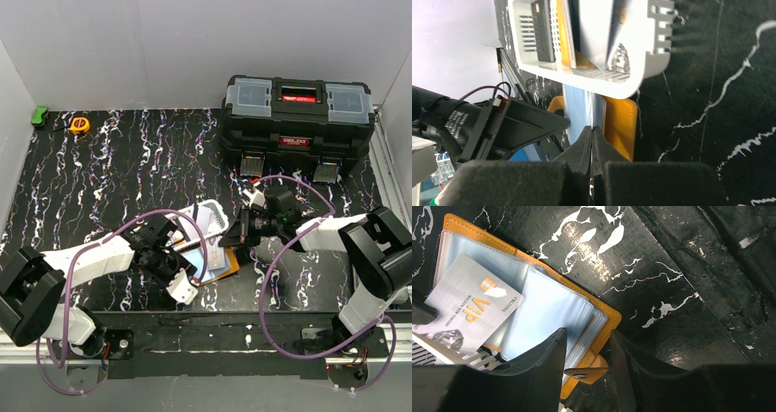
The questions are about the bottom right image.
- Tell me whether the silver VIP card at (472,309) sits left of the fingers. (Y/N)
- Y
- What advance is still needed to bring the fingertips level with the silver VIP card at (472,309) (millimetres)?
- That'd be 15 millimetres.
